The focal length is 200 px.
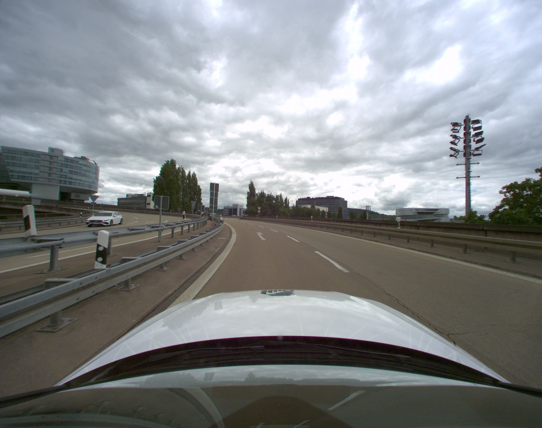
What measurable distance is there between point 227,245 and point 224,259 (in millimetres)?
3266

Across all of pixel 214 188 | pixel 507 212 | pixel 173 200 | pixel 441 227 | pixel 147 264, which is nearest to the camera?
pixel 147 264

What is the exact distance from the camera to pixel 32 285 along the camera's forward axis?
3060 millimetres

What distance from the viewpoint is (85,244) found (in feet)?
15.9

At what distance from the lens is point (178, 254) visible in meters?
5.51

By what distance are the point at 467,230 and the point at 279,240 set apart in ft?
27.7

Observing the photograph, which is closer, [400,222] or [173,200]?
[400,222]

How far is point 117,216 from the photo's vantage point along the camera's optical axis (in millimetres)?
21251

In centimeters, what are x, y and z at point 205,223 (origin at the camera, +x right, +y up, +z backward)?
(-635, -93, -1845)

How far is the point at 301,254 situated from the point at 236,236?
744cm

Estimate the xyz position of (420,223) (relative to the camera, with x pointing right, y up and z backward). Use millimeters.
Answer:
(7244, -549, -10081)

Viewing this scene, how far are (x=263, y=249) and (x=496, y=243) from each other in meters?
7.62

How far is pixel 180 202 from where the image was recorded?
65757mm

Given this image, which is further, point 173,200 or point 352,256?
point 173,200

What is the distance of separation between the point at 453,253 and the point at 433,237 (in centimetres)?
107

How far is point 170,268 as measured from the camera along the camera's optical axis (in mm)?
5577

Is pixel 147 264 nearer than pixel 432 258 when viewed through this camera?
Yes

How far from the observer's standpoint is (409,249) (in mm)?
8387

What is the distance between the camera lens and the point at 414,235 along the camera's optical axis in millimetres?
8967

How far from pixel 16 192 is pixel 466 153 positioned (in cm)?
11707

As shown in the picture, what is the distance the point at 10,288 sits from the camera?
296cm

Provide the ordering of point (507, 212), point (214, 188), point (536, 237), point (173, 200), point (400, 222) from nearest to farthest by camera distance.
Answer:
1. point (536, 237)
2. point (400, 222)
3. point (507, 212)
4. point (214, 188)
5. point (173, 200)

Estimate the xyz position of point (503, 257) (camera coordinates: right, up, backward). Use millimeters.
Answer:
(7097, -1357, -6293)
